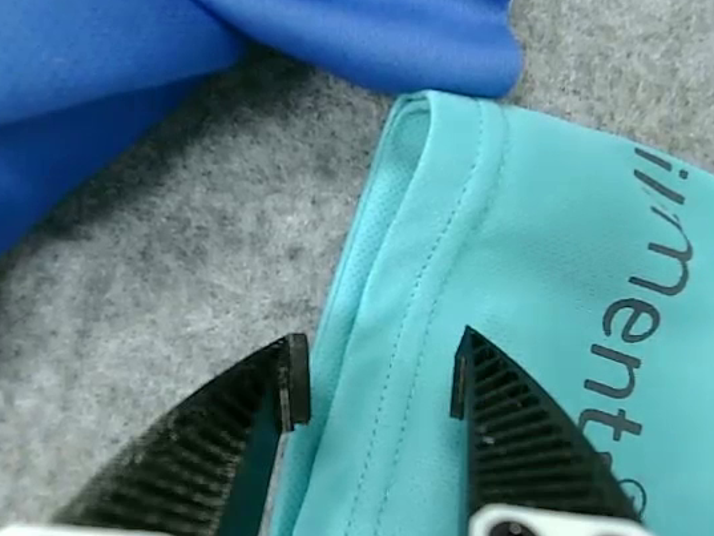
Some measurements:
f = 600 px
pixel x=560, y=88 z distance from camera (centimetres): 15.6
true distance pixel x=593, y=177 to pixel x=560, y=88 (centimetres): 3.3
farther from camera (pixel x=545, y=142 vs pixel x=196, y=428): pixel x=545, y=142
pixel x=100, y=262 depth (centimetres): 14.0
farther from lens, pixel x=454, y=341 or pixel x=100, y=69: pixel x=454, y=341
